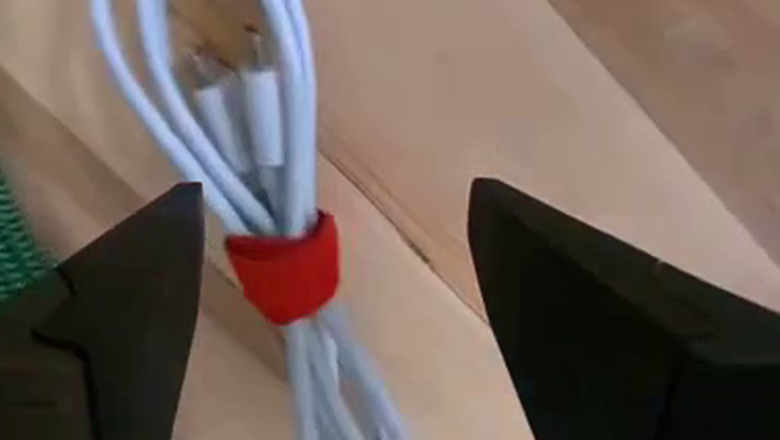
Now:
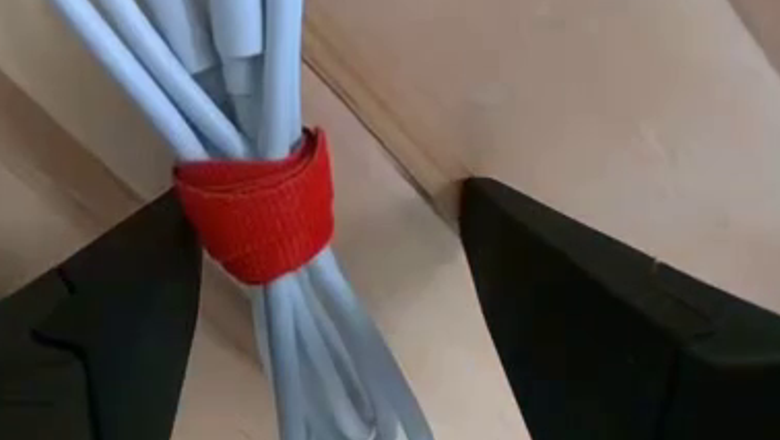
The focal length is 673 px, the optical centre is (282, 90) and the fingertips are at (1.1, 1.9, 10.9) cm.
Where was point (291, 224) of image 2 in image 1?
[306, 282]
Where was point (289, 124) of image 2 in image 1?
[306, 212]
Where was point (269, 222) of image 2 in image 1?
[290, 280]
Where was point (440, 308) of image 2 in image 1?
[439, 344]
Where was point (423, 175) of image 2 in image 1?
[425, 246]
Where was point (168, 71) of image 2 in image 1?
[220, 172]
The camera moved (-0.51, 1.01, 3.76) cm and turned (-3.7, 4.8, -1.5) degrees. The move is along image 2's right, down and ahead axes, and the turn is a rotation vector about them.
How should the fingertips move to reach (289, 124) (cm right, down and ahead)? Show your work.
Same point in image 1: (306, 212)
Lens distortion: small
With the camera's turn undone = (306, 212) rotated by (3.7, -4.8, 1.5) degrees = (247, 167)
Disparity in y = 167 - 124 = 43 px
Pixels from centre = 167 - 90 = 77 px
Depth = (focal length * move down - pixels from centre * move ahead) / disparity = (673 * 1.01 - 77 * 3.76) / 43 = (679.73 - 289.52) / 43 = 390.21 / 43 = 9.1 cm
Right of the camera = (x - centre x) * depth / focal length = (289 - 282) * 9.1 / 673 = 0.1 cm
Down from the camera = (y - centre y) * depth / focal length = (124 - 90) * 9.1 / 673 = 0.5 cm
Offset = (right, down, depth) - fingertips = (0.1, 0.5, 9.1) - (1.1, 1.9, 10.9) = (-1.0, -1.4, -1.8) cm
Between the fingers? no
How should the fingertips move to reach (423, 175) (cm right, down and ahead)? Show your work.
Same point in image 1: (425, 246)
Lens distortion: small
With the camera's turn undone = (425, 246) rotated by (3.7, -4.8, 1.5) degrees = (362, 202)
Disparity in x = 362 - 423 = -61 px
Pixels from centre = 362 - 282 = 80 px
Depth = (focal length * move right - pixels from centre * move ahead) / disparity = (673 * (-0.51) - 80 * 3.76) / (-61) = (-343.23 - 300.8) / (-61) = -644.03 / (-61) = 10.6 cm
Right of the camera = (x - centre x) * depth / focal length = (423 - 282) * 10.6 / 673 = 2.2 cm
Down from the camera = (y - centre y) * depth / focal length = (175 - 90) * 10.6 / 673 = 1.3 cm
Offset = (right, down, depth) - fingertips = (2.2, 1.3, 10.6) - (1.1, 1.9, 10.9) = (1.1, -0.6, -0.3) cm
Between the fingers? yes
